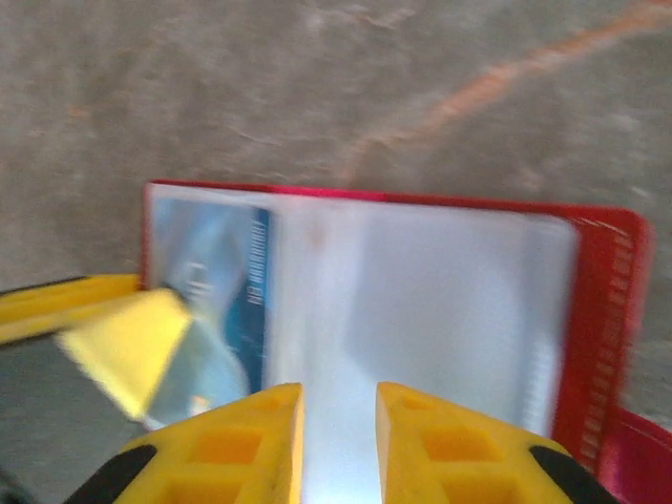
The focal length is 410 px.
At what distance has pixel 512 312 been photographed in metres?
0.091

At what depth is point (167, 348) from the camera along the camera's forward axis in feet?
0.447

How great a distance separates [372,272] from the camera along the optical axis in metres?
0.110

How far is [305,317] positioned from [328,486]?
2.02 inches

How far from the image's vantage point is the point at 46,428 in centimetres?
11.2

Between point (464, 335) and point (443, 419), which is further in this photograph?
point (464, 335)

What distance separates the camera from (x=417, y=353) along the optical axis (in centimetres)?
10.4

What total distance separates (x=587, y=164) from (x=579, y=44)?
0.026 m

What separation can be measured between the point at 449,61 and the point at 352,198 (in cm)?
4.4

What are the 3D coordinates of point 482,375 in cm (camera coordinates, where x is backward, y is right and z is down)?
(-9.6, 3.3, 3.0)

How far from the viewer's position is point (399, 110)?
0.365ft

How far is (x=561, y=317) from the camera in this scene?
8.7 cm

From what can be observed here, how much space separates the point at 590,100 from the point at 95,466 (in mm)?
161

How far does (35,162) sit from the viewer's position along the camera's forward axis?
0.754ft

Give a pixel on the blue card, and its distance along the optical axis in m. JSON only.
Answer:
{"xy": [215, 268], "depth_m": 0.136}

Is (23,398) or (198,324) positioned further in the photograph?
(198,324)

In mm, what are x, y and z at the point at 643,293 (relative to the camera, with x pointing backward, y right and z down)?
(-85, 63, 9)

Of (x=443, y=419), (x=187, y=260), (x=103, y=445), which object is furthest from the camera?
(x=187, y=260)
